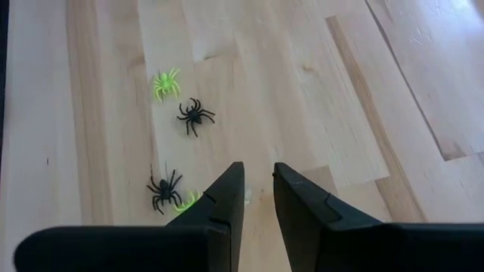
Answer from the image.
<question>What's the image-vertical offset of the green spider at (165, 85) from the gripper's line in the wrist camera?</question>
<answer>1.9 cm up</answer>
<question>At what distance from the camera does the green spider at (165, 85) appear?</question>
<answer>22.5 cm</answer>
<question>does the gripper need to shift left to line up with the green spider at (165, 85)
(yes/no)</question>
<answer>yes</answer>
